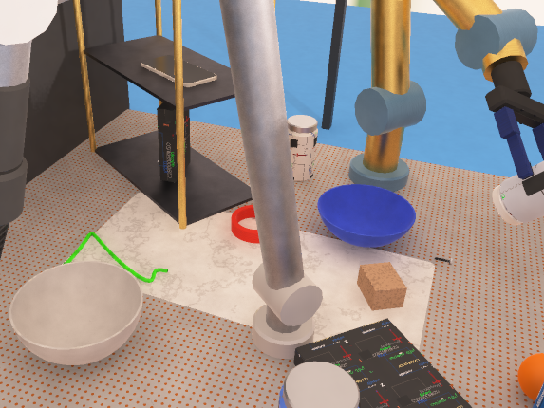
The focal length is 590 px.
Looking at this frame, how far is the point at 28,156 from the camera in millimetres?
1189

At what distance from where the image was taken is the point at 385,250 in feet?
3.548

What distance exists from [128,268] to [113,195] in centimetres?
25.4

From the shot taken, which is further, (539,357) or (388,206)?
(388,206)

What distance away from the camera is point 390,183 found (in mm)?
1241

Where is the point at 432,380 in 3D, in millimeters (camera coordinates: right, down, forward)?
(209, 232, 791)

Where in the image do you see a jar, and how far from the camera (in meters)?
(318, 399), 0.611 meters

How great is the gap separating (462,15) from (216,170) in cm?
56.7

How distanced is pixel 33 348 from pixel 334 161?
0.819 metres

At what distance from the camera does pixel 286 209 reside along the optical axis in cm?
71.2

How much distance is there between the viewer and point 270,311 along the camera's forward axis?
0.832 m

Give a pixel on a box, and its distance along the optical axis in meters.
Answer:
(170, 141), 1.179 meters

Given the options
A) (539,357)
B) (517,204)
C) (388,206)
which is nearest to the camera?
(539,357)

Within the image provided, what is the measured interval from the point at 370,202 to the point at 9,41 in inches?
33.75

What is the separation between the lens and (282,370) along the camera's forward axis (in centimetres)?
82.6

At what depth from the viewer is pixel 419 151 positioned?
9.275 feet

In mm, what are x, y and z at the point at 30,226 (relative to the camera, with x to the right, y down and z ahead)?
(-455, 42, 1077)

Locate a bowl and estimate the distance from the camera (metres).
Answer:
[77, 311], 0.881 metres

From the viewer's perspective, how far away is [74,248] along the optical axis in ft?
3.377
